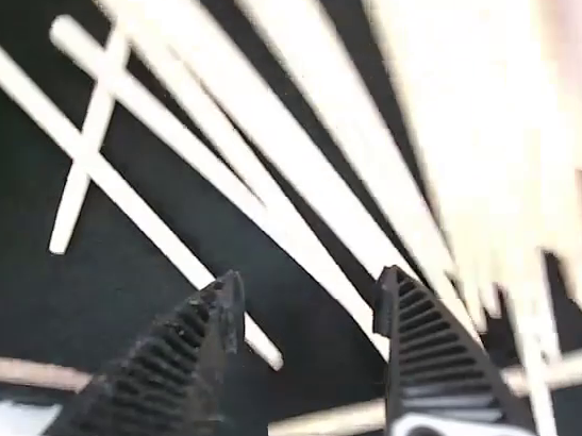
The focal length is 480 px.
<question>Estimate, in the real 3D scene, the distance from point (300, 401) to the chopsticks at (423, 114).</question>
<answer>Looks like 10.8 cm.</answer>
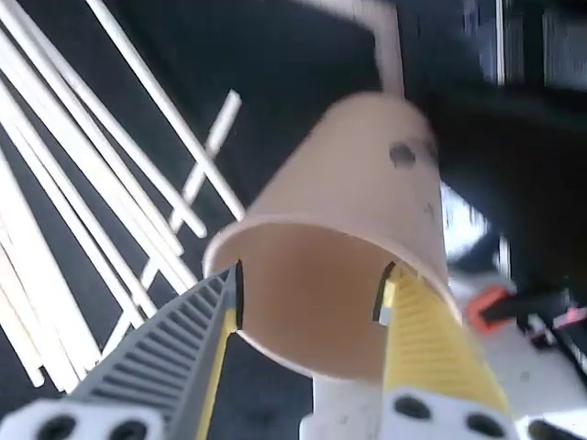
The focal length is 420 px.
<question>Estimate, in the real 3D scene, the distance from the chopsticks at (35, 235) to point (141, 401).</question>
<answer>Looks like 17.9 cm.</answer>
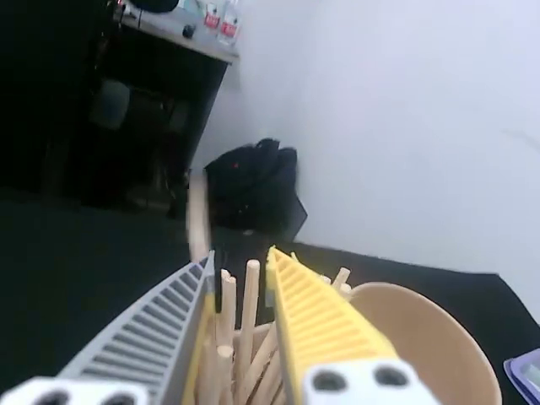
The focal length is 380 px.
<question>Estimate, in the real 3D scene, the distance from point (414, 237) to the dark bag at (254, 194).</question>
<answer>Looks like 54.0 cm.</answer>
